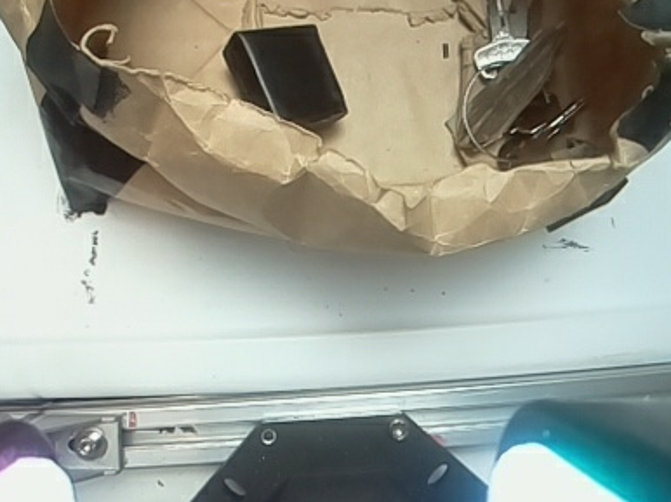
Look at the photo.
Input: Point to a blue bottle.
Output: Not visible.
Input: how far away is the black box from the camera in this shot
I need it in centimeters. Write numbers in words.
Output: Twenty-six centimetres.
